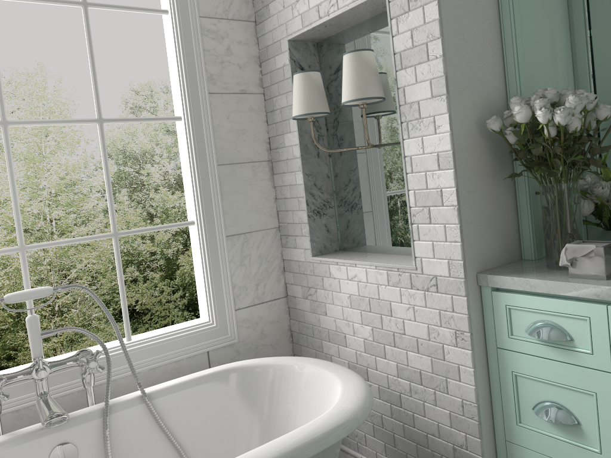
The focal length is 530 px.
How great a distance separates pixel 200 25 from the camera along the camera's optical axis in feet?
8.70

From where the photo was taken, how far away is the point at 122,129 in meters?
7.45

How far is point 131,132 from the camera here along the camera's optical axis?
7.53 meters

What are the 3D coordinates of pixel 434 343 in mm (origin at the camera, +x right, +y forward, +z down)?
(508, 2078, 536)

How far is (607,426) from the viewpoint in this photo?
164 centimetres

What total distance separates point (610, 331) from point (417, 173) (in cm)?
83

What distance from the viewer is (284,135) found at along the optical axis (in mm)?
2746

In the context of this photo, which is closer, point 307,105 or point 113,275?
point 307,105

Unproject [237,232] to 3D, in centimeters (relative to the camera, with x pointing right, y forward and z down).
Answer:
(-35, 275, 13)

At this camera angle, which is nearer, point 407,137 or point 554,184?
point 554,184

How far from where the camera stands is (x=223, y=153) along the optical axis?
2.71 meters

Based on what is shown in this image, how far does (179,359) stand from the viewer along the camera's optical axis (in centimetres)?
254

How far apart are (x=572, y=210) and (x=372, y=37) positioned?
3.78 ft

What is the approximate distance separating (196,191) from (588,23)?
190 cm

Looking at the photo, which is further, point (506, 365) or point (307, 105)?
point (307, 105)

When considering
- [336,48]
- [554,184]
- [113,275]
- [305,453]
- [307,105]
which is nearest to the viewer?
[305,453]

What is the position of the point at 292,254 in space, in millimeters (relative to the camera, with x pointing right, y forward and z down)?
(-72, 2825, 258)

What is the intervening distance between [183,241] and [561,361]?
6.75 m

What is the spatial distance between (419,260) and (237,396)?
1015 millimetres

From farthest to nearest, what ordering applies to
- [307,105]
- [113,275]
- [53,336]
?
[113,275], [53,336], [307,105]

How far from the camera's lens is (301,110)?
2.41 m

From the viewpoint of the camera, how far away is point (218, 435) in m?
2.29

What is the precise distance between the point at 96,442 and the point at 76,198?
563cm
